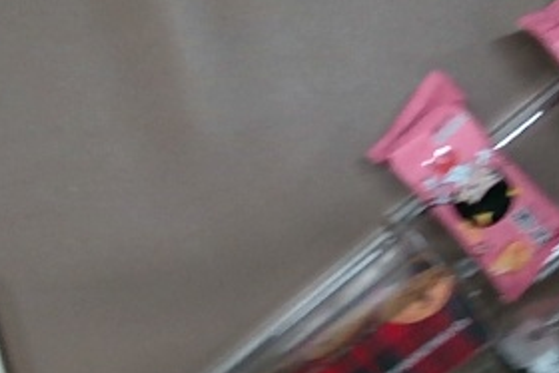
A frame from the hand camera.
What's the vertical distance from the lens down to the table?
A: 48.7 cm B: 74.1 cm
A
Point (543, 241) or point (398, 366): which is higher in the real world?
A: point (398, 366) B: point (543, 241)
A
